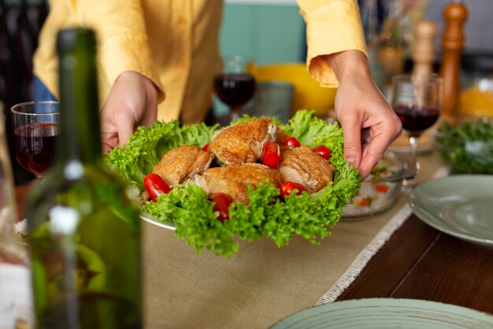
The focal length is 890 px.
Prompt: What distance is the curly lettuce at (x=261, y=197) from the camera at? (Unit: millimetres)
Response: About 1128 mm.

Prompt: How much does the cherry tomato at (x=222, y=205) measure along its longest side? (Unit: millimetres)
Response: Approximately 37 mm.

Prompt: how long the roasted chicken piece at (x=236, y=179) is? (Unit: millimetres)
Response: Around 114 mm long.

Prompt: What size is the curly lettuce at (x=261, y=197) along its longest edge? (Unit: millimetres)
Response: I'd say 325 mm.

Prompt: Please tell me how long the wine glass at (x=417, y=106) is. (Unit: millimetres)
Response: I'd guess 209 mm.

